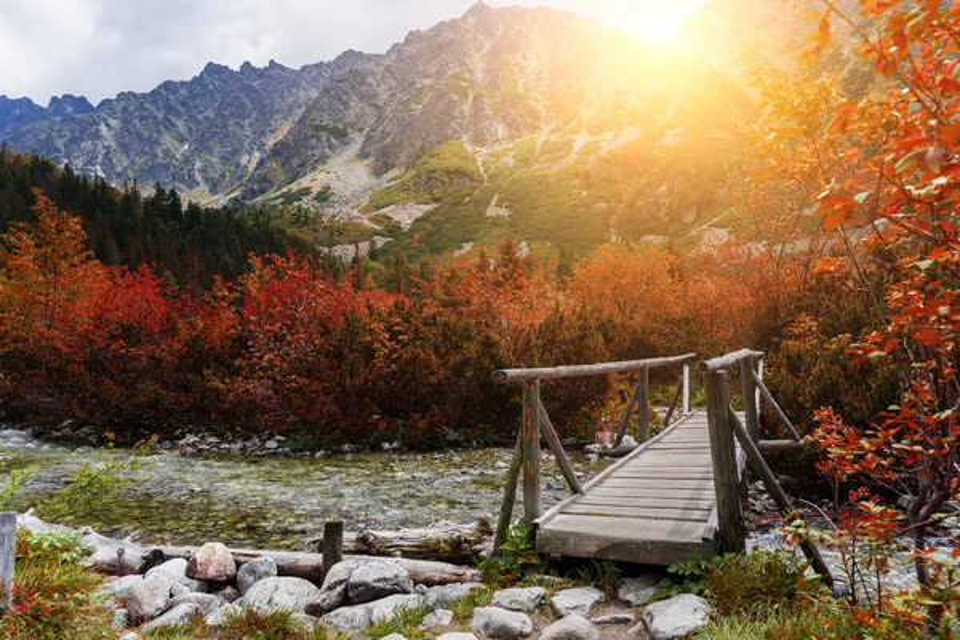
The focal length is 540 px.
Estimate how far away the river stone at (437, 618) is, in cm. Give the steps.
Endpoints: (421, 620), (453, 616)
Physical size ≈ 28.0 cm
Size in pixels = sqrt((453 - 421)^2 + (620 - 616)^2) = 32 px
Distance from the camera = focal length * physical size / size in pixels = 540 * 28.0 / 32 = 472.5 cm
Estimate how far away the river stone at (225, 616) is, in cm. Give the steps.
Endpoints: (206, 624), (239, 605)
Physical size ≈ 34.7 cm
Size in pixels = sqrt((239 - 206)^2 + (624 - 605)^2) = 38 px
Distance from the camera = focal length * physical size / size in pixels = 540 * 34.7 / 38 = 493.1 cm
